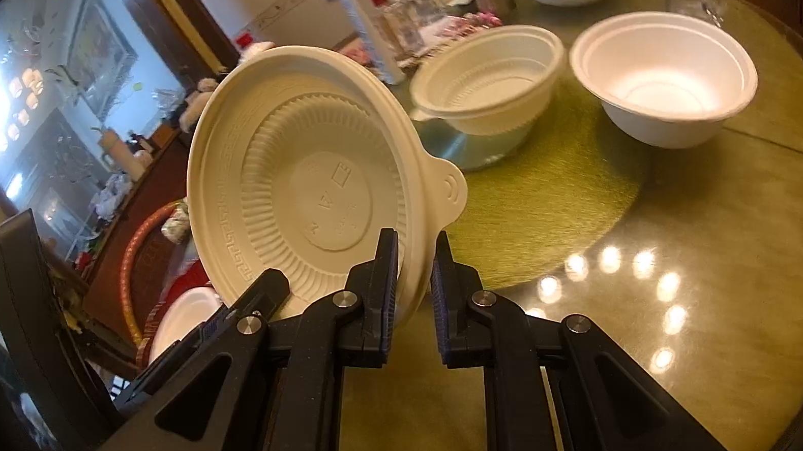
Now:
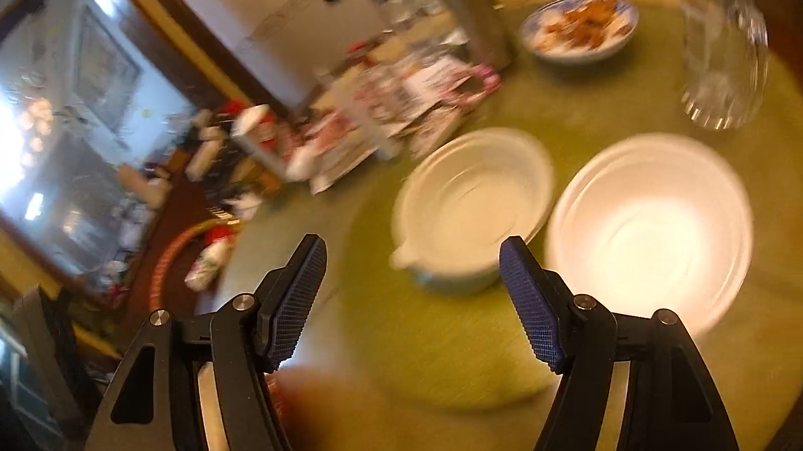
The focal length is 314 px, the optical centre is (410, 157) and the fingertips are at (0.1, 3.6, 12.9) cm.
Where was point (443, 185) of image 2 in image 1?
[458, 76]
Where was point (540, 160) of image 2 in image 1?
[550, 41]
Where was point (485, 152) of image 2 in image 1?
[497, 48]
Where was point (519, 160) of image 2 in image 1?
[530, 49]
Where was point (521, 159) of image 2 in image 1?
[532, 45]
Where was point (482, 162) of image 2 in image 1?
[494, 61]
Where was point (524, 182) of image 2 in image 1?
[534, 66]
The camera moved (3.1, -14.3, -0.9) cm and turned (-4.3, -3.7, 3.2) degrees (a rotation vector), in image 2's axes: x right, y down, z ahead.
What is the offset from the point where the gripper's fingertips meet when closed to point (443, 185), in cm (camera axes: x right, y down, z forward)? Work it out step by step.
Same point in image 1: (458, 76)
Lens distortion: small
Corrected for the turn = (458, 76) rotated by (4.3, 3.7, -3.2) degrees = (475, 46)
Disparity in y = 46 - 185 = -139 px
Pixels from centre = 46 - 157 = -111 px
Depth = (focal length × move down - pixels from centre × move ahead) / disparity = (314 × (-14.3) - (-111) × (-0.9)) / (-139) = (-4490.2 - 99.9) / (-139) = -4590.1 / (-139) = 33.0 cm
Right of the camera = (x - centre x) × depth / focal length = (443 - 410) × 33.0 / 314 = 3.5 cm
Down from the camera = (y - centre y) × depth / focal length = (185 - 157) × 33.0 / 314 = 2.9 cm
Offset = (right, down, depth) - fingertips = (3.5, 2.9, 33.0) - (0.1, 3.6, 12.9) = (3.4, -0.7, 20.1) cm
Between the fingers? no
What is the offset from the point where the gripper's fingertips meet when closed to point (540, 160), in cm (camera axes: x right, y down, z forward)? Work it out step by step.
Same point in image 1: (550, 41)
Lens distortion: too large to triangulate
Depth by eye ≈ 24.7 cm
Right of the camera ≈ 10.9 cm
Down from the camera ≈ 0.2 cm
Offset = (right, down, depth) - fingertips = (10.9, 0.2, 24.7) - (0.1, 3.6, 12.9) = (10.8, -3.4, 11.8) cm
Between the fingers? no
